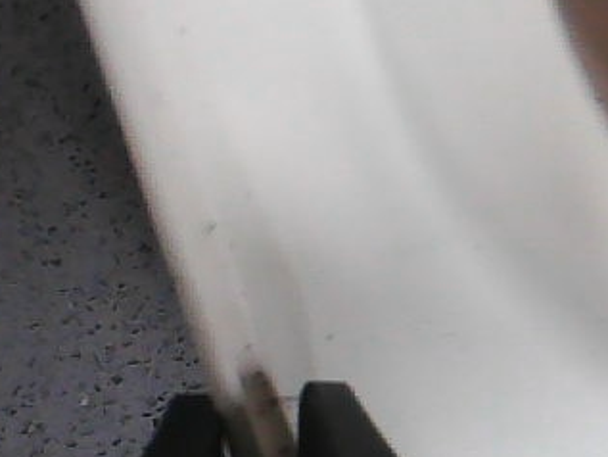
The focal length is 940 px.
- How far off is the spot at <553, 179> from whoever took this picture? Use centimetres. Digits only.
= 16.0
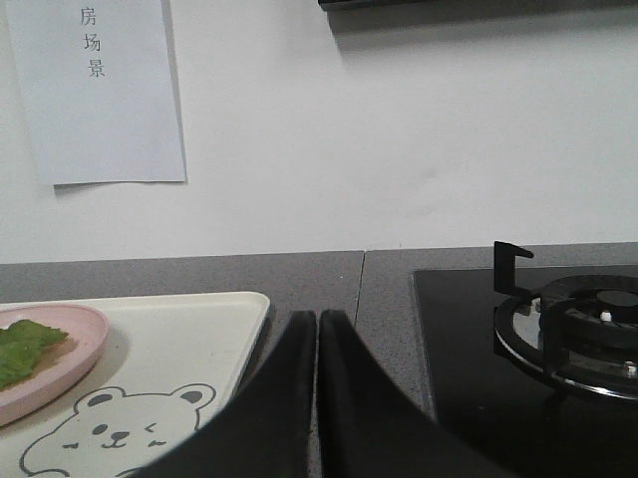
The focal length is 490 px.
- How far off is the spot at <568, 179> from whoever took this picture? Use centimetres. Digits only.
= 62.4
